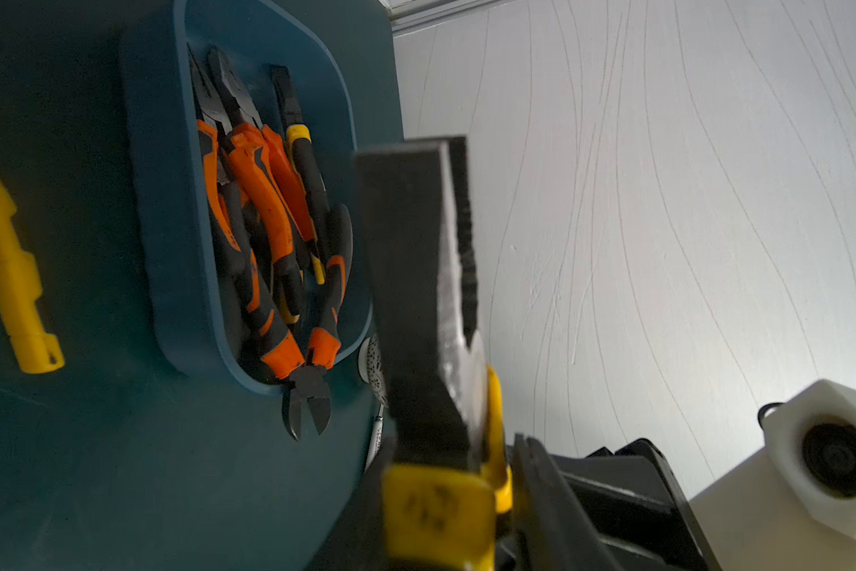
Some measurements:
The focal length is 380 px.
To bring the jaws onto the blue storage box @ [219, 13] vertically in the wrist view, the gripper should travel 0.104 meters up.
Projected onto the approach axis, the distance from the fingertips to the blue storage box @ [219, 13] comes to 0.264 meters.
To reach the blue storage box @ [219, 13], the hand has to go left.
